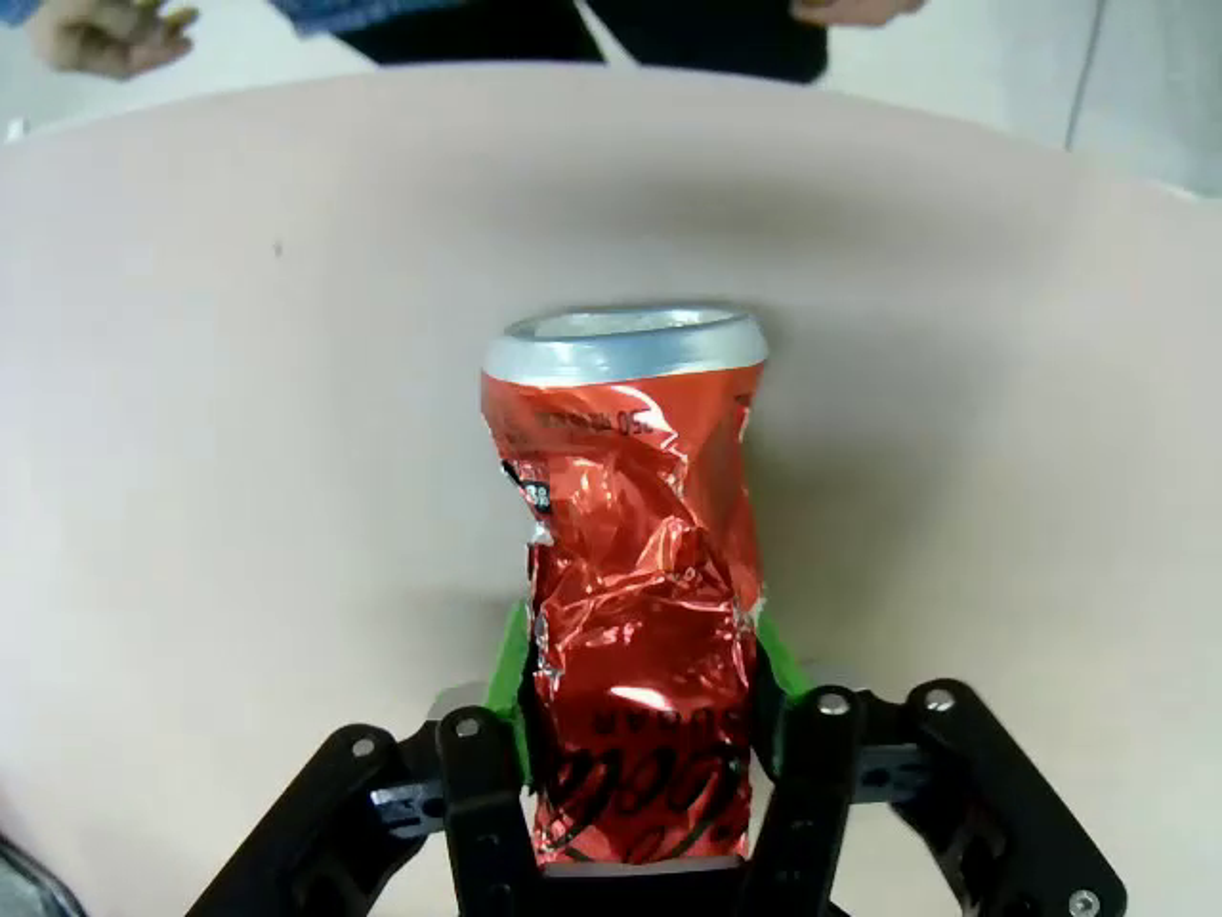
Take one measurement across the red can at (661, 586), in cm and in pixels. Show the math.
True span ≈ 3.9 cm
Edges: (529, 586), (760, 586)
Span in pixels = 760 - 529 = 231 px
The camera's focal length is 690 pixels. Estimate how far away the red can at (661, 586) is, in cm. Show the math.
Distance = focal length · true span / span in pixels = 690 · 3.9 / 231 = 11.6 cm
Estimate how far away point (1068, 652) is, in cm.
12.7
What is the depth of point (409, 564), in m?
0.139
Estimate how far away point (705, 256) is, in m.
0.121
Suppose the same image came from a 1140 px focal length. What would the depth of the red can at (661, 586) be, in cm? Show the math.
Distance = focal length · true span / span in pixels = 1140 · 3.9 / 231 = 19.2 cm
